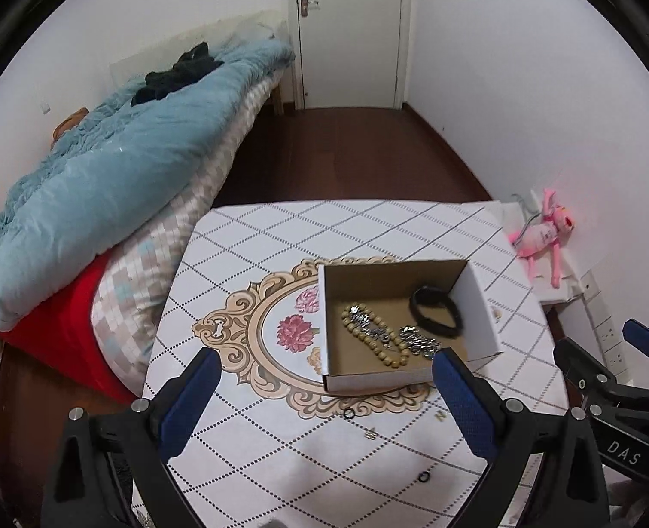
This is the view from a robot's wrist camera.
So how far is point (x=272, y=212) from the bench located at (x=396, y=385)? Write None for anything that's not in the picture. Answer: None
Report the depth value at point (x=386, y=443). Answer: About 21.7 cm
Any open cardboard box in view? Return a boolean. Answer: True
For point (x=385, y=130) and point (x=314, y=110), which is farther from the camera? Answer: Point (x=314, y=110)
